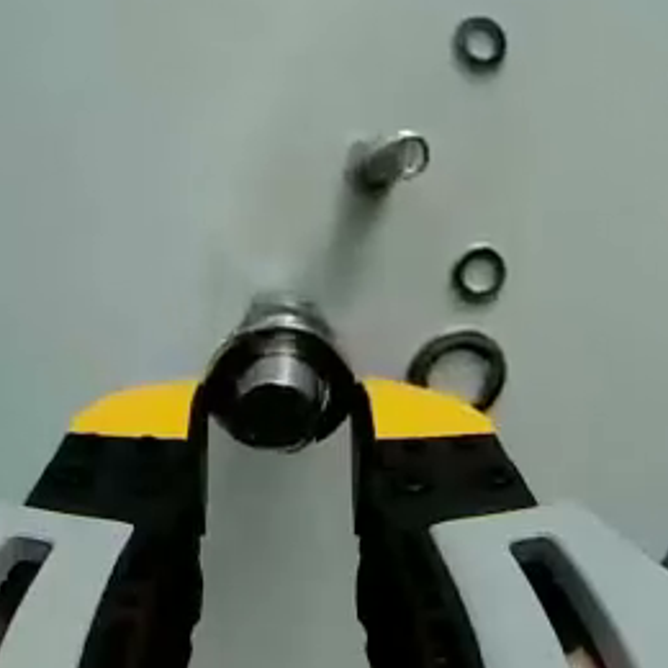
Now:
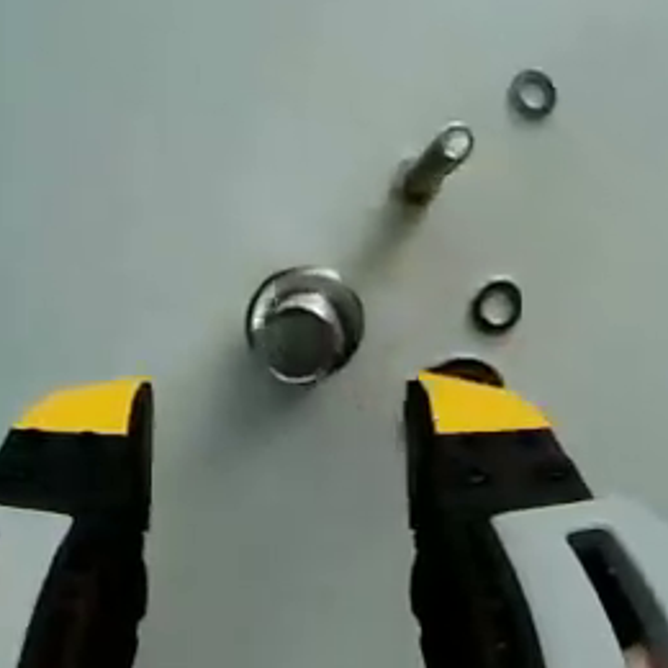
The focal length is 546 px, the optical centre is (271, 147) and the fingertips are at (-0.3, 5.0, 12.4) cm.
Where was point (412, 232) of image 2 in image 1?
[378, 218]
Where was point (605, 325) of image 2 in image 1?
[590, 268]
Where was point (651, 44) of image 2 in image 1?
out of view
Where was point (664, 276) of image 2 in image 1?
[643, 205]
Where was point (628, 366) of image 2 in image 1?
[619, 303]
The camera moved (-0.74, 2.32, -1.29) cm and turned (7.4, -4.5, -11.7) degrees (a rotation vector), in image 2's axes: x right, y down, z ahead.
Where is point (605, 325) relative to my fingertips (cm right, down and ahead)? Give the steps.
In image 1: (590, 268)
Lens distortion: large, but it has little effect on this depth
Without the rotation = (590, 268) rotated by (-7.4, 4.5, 11.7) degrees = (625, 427)
Disparity in y = 427 - 325 = 102 px
Pixels from centre = 427 - 147 = 280 px
Depth = (focal length × move down - pixels from centre × move ahead) / disparity = (546 × 2.32 - 280 × (-1.29)) / 102 = (1266.72 - (-361.2)) / 102 = 1627.92 / 102 = 16.0 cm
Right of the camera ≈ 11.8 cm
Down from the camera ≈ 6.3 cm
From the fingertips = (right, down, depth) - fingertips = (11.8, 6.3, 16.0) - (-0.3, 5.0, 12.4) = (12.1, 1.3, 3.6) cm
Is that point where the fingertips would close? no
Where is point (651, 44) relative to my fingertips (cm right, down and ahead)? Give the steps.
In image 1: out of view, so can't triangulate
Depth ≈ 18.9 cm
Right of the camera ≈ 16.2 cm
Down from the camera ≈ -4.4 cm
From the fingertips = (right, down, depth) - fingertips = (16.2, -4.4, 18.9) - (-0.3, 5.0, 12.4) = (16.5, -9.4, 6.5) cm
Is that point where the fingertips would close? no
